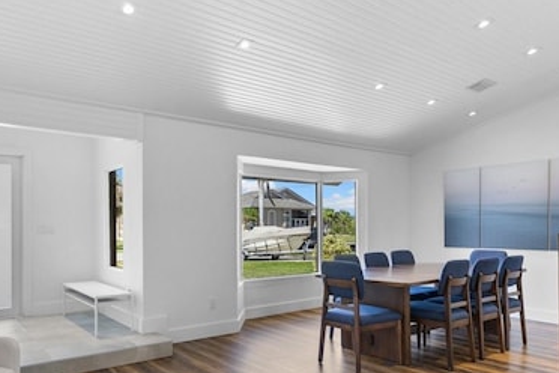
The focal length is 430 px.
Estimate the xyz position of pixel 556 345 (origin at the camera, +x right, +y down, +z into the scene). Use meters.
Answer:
(2.95, 1.75, 5.07)

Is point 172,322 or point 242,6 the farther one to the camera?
point 172,322

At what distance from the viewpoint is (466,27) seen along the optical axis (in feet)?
15.1

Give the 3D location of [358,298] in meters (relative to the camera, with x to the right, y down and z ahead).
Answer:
(0.68, 1.01, 3.92)

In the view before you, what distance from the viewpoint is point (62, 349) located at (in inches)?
147

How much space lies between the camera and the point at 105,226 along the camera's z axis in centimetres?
563

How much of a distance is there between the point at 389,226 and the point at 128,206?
4.64 m

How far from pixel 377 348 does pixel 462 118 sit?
403 centimetres

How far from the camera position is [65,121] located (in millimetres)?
4038

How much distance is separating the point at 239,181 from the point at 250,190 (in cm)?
96

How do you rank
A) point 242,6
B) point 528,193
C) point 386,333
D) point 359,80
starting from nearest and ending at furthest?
point 242,6 < point 386,333 < point 359,80 < point 528,193

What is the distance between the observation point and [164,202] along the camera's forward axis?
4741mm

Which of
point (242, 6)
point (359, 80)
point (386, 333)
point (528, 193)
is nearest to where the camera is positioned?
point (242, 6)

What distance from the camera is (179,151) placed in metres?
4.95

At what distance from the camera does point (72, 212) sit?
579 centimetres

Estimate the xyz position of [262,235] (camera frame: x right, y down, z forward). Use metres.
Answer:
(-0.30, 0.78, 6.73)

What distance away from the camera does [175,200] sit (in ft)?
15.9

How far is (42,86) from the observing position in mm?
3770

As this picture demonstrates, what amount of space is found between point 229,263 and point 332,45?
107 inches

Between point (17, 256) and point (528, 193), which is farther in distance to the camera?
point (528, 193)

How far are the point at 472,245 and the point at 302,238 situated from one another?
2.59 meters

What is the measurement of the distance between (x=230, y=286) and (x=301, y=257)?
2070 millimetres

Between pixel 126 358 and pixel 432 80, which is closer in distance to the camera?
pixel 126 358
